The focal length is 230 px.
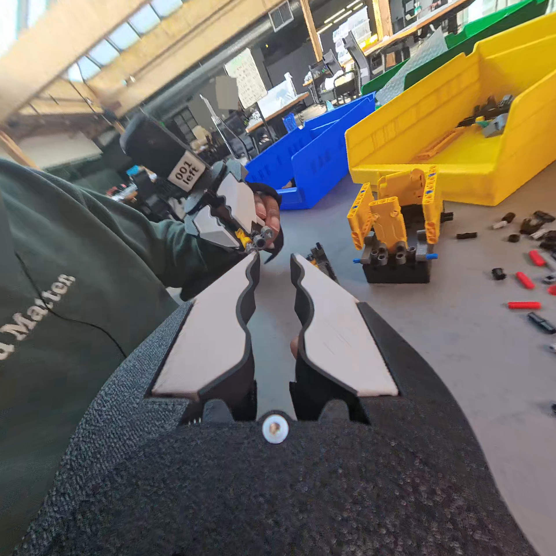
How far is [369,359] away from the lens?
0.235 feet

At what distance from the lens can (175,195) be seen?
387.8 cm

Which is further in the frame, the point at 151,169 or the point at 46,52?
the point at 46,52

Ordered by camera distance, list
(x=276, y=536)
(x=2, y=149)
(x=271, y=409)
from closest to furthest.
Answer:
1. (x=276, y=536)
2. (x=271, y=409)
3. (x=2, y=149)

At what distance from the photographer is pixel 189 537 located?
0.125 feet

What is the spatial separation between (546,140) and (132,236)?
20.45 inches

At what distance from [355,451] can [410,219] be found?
0.27 meters

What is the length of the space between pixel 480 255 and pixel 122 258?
1.333 feet

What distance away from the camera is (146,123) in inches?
8.75

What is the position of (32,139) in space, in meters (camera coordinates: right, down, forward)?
(-4.951, -2.793, 4.711)

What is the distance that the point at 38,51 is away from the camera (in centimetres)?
356.4

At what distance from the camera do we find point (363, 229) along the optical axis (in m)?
0.25

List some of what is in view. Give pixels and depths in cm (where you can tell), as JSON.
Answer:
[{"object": "grey connector", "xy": [259, 239], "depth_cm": 15.1}, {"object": "grey table", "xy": [421, 346]}]

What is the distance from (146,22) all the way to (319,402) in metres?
7.91

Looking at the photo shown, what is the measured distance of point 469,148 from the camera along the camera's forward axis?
34.4 centimetres

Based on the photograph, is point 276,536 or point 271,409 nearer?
point 276,536

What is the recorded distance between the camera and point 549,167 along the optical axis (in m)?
0.25

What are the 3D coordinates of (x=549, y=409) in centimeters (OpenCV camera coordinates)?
(14.6, 7.1, 12.5)
